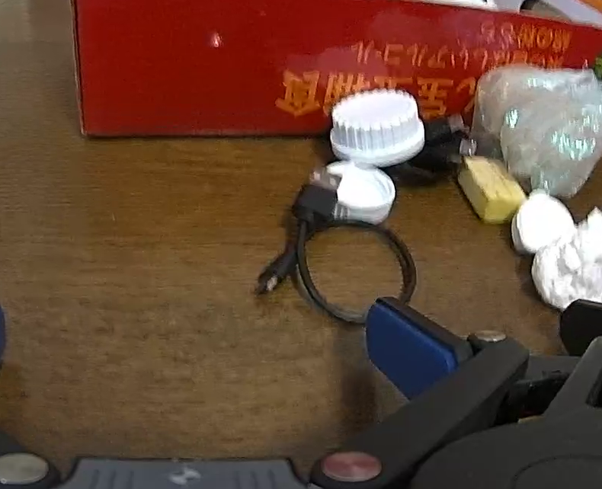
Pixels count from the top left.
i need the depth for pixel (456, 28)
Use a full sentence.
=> The camera sees pixel (456, 28) at a depth of 0.244 meters.
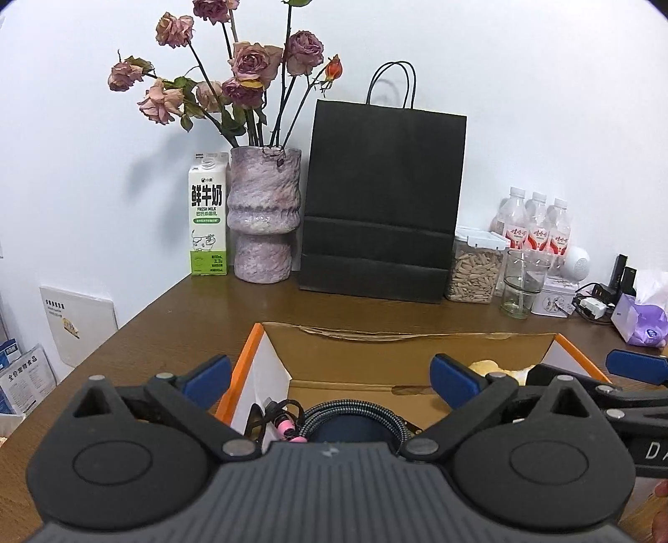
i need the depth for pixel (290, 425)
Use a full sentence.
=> The camera sees pixel (290, 425) at a depth of 0.199 meters.
